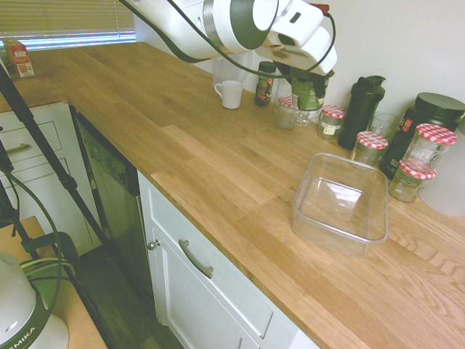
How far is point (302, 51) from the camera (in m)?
0.50
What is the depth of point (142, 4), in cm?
38.2
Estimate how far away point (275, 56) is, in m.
0.58
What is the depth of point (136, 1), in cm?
37.5
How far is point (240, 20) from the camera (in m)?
0.37
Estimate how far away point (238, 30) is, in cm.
37.8
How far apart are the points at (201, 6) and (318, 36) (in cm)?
19.4
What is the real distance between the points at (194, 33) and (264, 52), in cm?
22.7
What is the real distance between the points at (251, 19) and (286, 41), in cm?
11.9
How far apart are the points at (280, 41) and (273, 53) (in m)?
0.10
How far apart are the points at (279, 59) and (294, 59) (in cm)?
5.0
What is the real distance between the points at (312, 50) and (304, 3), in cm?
7.8
